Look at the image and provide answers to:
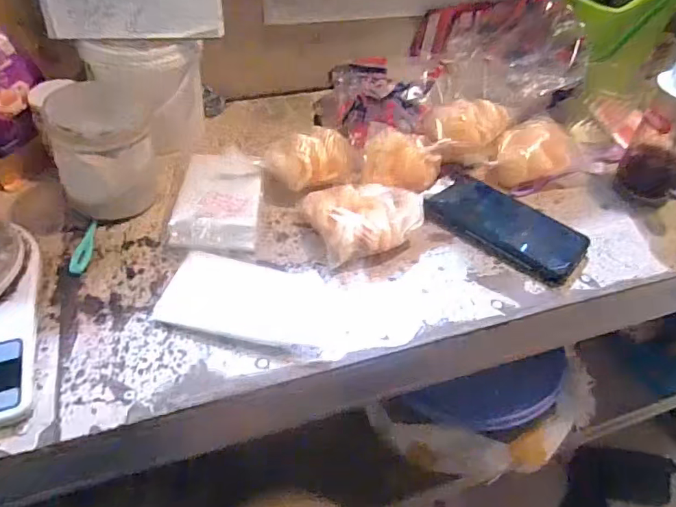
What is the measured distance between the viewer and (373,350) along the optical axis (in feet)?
1.366

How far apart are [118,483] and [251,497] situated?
0.174 m

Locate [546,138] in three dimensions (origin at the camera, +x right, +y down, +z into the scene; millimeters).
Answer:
(235, -129, 557)

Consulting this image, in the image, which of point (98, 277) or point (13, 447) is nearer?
point (13, 447)

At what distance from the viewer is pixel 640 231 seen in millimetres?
537

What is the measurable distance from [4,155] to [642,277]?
0.654m

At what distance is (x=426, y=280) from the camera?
0.473 m

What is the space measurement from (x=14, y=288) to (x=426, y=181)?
396mm

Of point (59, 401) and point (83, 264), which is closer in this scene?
point (59, 401)

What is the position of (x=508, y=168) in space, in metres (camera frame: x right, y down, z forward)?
(0.194, -0.096, 0.562)

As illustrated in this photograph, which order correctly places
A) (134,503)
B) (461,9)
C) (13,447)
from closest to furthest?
(13,447) < (134,503) < (461,9)

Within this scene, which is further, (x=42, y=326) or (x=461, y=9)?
(x=461, y=9)

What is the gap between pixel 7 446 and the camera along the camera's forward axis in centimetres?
34.5

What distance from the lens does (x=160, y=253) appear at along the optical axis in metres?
0.475

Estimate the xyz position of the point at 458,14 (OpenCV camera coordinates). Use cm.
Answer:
(16.8, -33.4, 68.9)

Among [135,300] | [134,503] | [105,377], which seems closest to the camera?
[105,377]

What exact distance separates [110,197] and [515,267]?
398mm

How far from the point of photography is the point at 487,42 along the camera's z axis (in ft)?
2.118

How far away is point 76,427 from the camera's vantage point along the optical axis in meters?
0.355

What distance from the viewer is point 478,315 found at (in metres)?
0.448

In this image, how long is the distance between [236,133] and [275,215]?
6.23 inches

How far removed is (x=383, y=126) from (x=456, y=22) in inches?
12.41

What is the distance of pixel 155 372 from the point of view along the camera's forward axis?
0.391 meters
